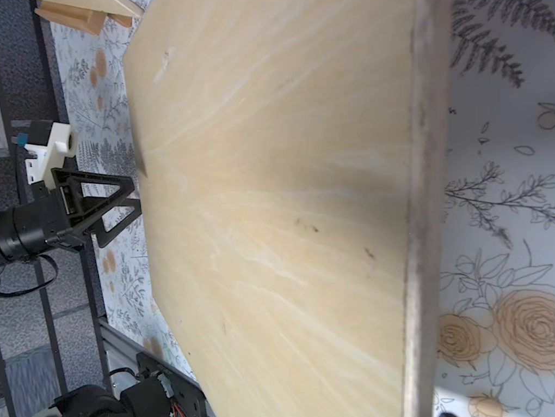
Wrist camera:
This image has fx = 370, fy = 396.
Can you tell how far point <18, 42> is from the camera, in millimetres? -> about 663 millimetres
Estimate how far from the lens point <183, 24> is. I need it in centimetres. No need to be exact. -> about 20 centimetres
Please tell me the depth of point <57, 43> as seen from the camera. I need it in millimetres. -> about 637 millimetres
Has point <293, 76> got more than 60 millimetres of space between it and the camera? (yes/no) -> yes
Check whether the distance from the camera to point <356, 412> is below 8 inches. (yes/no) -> yes
